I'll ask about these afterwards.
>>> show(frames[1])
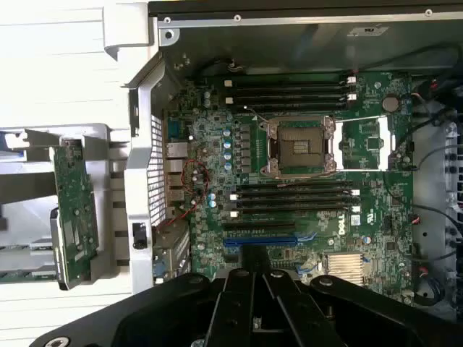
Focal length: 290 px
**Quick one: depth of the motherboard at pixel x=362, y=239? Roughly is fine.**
About 36 cm.

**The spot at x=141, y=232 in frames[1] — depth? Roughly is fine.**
About 21 cm.

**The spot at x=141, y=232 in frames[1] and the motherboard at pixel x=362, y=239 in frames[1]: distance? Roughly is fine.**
About 28 cm.

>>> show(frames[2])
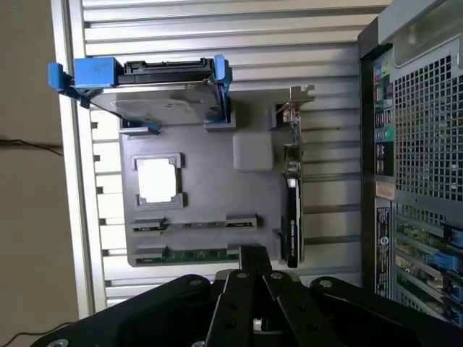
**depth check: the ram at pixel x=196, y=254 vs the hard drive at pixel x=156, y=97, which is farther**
The ram.

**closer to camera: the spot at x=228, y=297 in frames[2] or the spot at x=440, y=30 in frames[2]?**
The spot at x=228, y=297 in frames[2].

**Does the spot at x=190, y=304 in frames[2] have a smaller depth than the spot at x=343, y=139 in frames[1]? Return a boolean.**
True

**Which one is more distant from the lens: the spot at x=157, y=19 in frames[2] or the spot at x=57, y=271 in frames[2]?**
The spot at x=57, y=271 in frames[2].

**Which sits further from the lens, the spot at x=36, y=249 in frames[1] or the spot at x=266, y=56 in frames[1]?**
The spot at x=36, y=249 in frames[1].

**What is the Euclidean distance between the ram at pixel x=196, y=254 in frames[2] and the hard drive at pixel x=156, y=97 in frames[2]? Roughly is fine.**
About 20 cm.

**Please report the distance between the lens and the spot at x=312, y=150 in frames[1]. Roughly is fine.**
About 36 cm.

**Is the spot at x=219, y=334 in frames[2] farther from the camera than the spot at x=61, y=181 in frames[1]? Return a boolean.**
False

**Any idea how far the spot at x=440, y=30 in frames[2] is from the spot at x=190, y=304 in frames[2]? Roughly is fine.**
About 27 cm.

